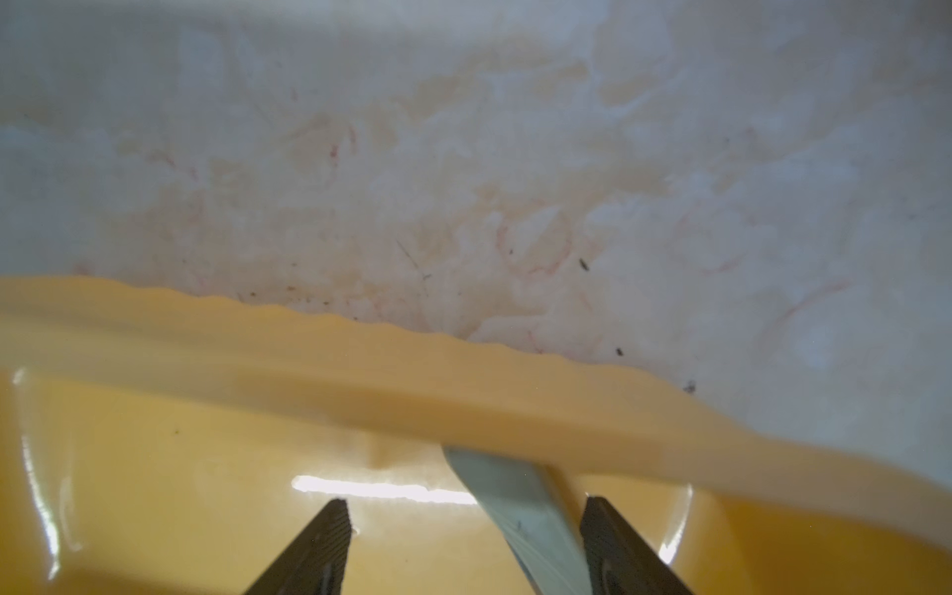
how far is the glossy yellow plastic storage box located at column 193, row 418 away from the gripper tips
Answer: I'd put it at 9.2 centimetres.
